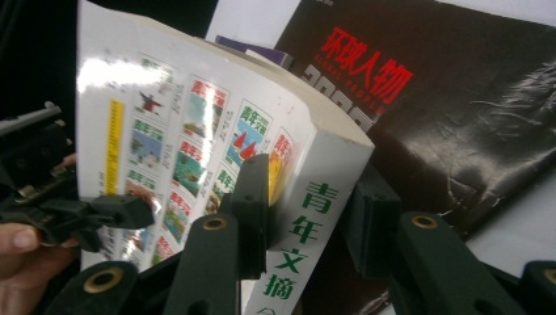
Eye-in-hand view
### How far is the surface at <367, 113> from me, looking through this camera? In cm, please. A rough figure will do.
14 centimetres

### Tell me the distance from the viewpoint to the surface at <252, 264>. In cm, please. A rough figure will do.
8 centimetres

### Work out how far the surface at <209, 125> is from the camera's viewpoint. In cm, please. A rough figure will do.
16 centimetres

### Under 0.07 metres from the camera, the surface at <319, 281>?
no

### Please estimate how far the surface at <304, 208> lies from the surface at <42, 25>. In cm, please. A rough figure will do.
125 centimetres

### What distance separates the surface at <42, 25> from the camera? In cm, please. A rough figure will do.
94 centimetres

